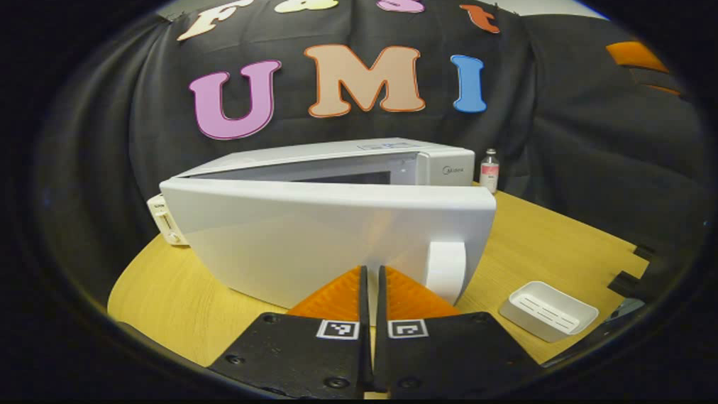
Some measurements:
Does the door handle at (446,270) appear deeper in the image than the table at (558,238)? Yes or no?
no

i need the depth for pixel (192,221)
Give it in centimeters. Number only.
19.1

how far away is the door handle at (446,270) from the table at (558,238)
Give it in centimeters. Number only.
48.6

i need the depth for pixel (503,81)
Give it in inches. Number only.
24.8

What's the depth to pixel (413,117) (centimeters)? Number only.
67.8

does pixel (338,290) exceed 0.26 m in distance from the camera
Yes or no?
no

